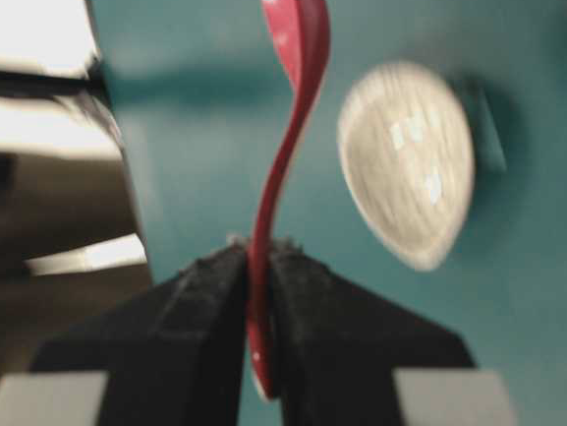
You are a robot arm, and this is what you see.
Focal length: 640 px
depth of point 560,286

Depth: 0.271 m.

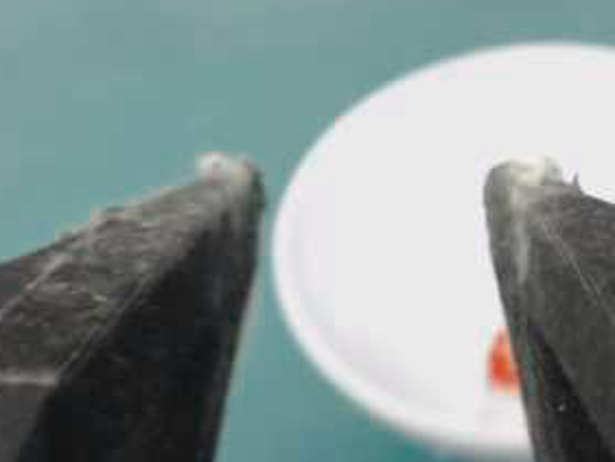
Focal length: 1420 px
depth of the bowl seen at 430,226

Depth: 0.457 m.

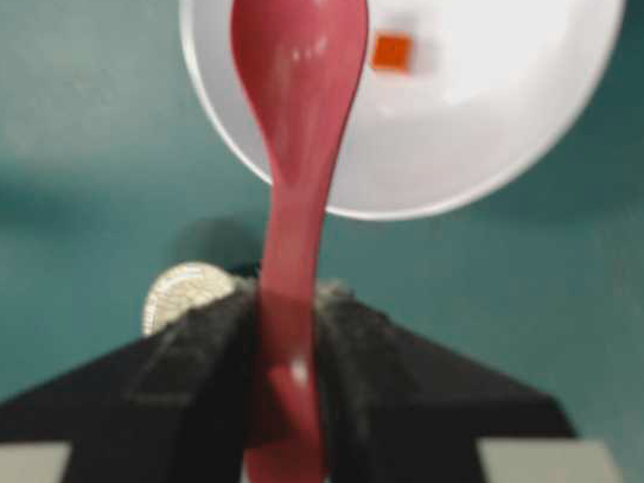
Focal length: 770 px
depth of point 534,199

Depth: 0.316 m.

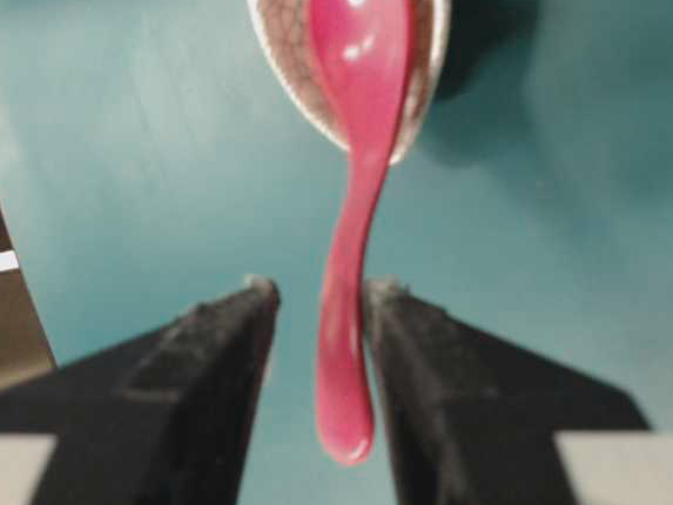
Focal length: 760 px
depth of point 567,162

Depth: 0.212 m.

